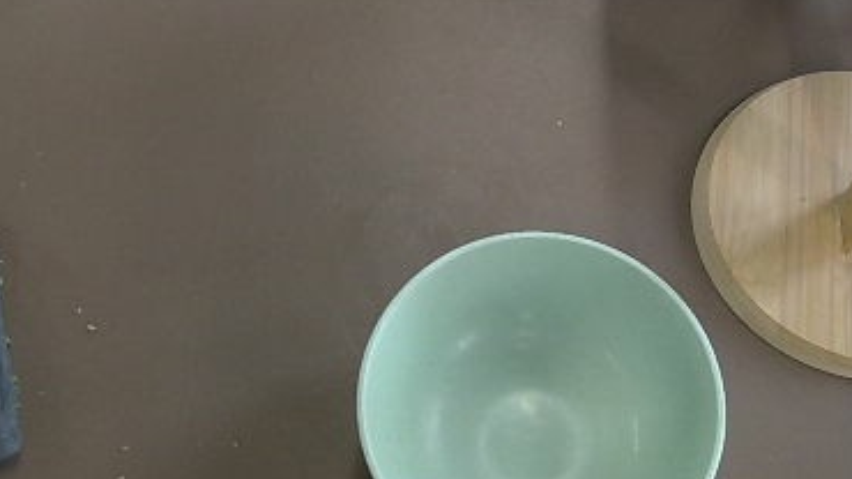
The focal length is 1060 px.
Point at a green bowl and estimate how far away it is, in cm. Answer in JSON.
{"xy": [539, 417], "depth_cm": 43.0}
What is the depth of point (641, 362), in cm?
41.8
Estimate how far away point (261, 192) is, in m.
0.480
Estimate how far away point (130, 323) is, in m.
0.453
